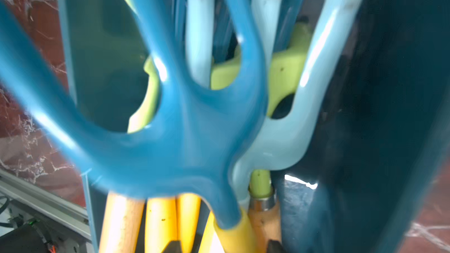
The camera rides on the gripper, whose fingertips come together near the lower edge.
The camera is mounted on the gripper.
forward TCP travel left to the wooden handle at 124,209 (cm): 2.6
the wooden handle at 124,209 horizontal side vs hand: left
